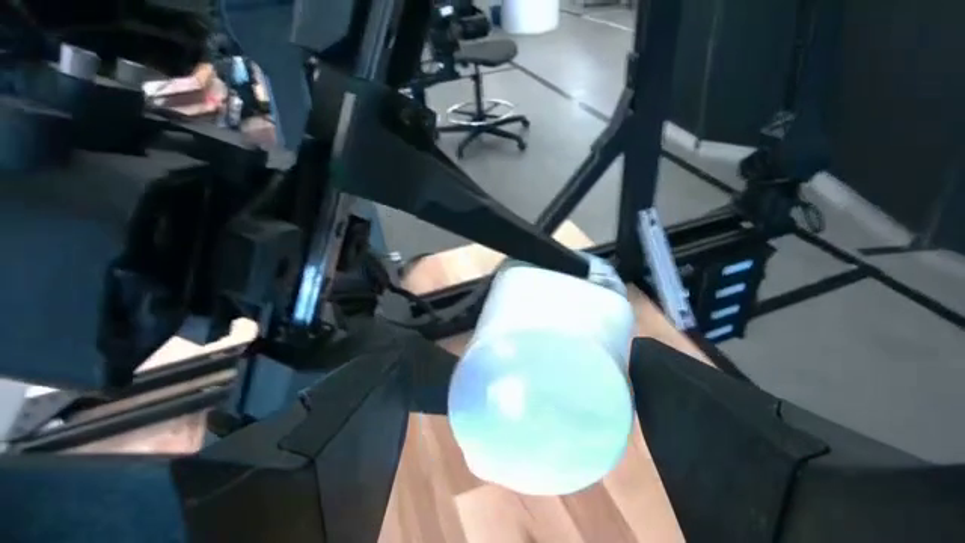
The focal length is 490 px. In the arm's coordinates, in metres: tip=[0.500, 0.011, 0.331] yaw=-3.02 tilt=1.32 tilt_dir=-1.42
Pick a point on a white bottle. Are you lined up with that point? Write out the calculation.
White bottle: at (540, 406)
Spot straight below the gripper: (532, 382)
Gap right in the picture ~ 0.002 m
Gap up in the picture ~ -0.003 m
Picture right, in the arm's axes = (cos(yaw), sin(yaw)) = (cos(-3.02), sin(-3.02)) = (-0.993, -0.121)
Picture up, in the arm's axes = (-sin(yaw), cos(yaw)) = (0.121, -0.993)
Move = gap right * picture right + gap up * picture up = 0.002 * (-0.993, -0.121) + (-0.003) * (0.121, -0.993) = (-0.002, 0.003) m
New position = tip + move = (0.500, 0.011) + (-0.002, 0.003) = (0.498, 0.014) m
Distance to move = sqrt((-0.002)**2 + 0.003**2) = 0.004 m
Lined up (within 0.02 m)? 0.004 < 0.02, so yes
